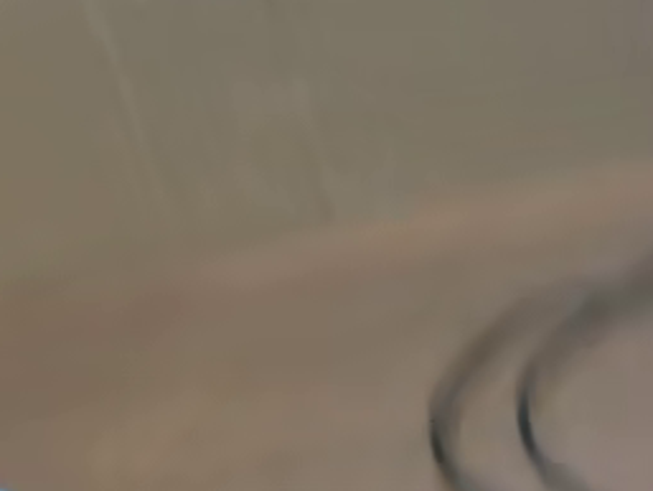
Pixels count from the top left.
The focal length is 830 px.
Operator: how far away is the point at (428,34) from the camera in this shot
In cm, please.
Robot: About 59.1 cm.
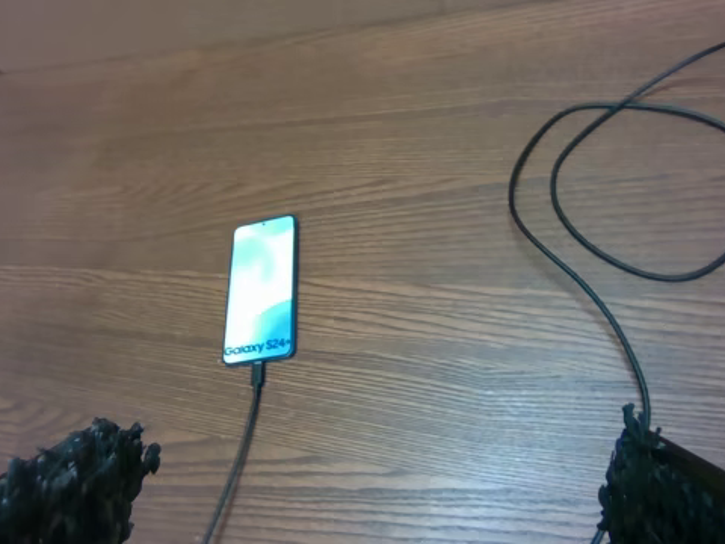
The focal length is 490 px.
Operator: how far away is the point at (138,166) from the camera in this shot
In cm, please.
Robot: About 66.6 cm.
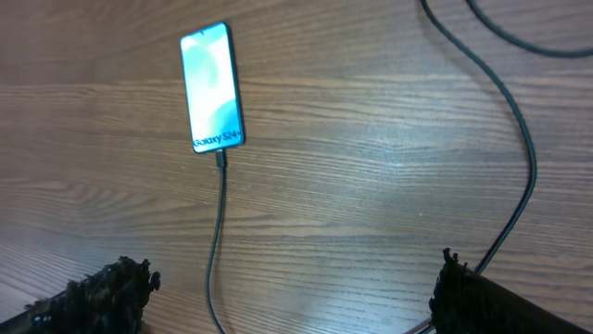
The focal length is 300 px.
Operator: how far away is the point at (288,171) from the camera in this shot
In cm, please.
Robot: About 35.4 cm.
